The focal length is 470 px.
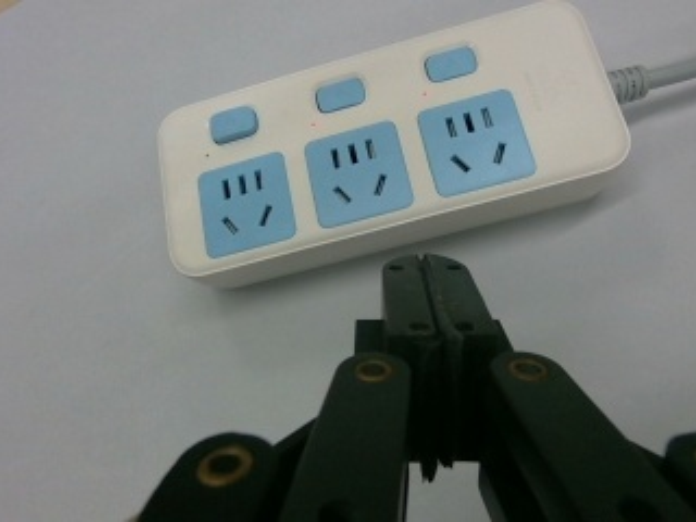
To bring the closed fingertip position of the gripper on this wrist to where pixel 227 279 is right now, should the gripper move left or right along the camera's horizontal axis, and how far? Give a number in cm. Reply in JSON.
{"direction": "left", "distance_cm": 6.2}

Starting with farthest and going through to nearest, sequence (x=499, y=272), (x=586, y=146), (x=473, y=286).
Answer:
(x=499, y=272) → (x=586, y=146) → (x=473, y=286)

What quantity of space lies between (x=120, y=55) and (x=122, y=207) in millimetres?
82

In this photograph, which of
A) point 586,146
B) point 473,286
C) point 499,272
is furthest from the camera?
point 499,272

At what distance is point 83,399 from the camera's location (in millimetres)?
203

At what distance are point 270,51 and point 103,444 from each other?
0.185 metres

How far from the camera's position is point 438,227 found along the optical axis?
6.65 inches

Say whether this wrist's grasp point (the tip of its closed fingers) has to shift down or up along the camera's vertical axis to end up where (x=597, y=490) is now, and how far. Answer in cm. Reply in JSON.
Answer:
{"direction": "down", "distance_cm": 1.6}

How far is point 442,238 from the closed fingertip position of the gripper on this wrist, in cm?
7.7

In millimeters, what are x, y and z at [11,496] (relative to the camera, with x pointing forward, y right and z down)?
(200, -135, 95)

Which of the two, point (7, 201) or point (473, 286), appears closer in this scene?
point (473, 286)

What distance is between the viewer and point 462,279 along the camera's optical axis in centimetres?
10.7

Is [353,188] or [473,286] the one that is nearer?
[473,286]

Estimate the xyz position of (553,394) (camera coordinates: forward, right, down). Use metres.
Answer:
(0.064, 0.029, 0.019)

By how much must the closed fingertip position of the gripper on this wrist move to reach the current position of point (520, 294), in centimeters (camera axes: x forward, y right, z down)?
(6.1, 4.7, 0.5)

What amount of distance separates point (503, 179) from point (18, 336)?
21.5 cm

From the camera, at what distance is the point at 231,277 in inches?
6.99

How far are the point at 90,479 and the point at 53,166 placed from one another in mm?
144

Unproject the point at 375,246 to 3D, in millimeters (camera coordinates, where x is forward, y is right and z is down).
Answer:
(175, 10, -5)

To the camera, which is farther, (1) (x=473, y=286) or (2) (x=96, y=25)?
(2) (x=96, y=25)

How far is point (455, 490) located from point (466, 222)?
0.312ft

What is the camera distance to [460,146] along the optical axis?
16.0 centimetres

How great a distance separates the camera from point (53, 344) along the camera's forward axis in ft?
0.696

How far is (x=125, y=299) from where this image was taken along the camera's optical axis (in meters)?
0.210

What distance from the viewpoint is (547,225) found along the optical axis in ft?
0.582

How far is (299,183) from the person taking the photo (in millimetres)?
171

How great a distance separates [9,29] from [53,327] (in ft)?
0.554
